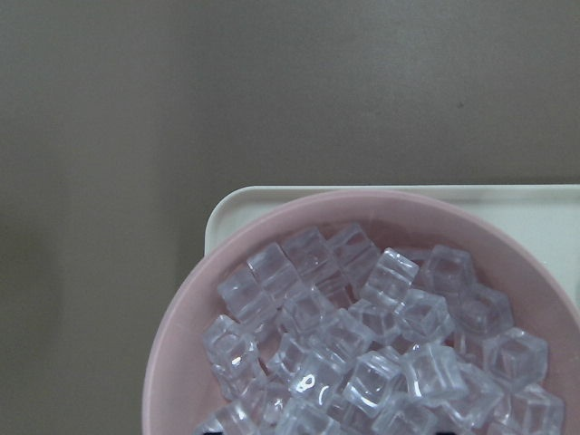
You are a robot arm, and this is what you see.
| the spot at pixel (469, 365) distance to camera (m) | 0.209 |
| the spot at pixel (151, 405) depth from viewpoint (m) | 0.190 |
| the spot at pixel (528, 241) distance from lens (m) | 0.268 |
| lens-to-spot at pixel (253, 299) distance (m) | 0.222 |
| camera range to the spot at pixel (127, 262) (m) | 0.302 |
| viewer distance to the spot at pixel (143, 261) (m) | 0.301 |
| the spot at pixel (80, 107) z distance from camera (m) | 0.315 |
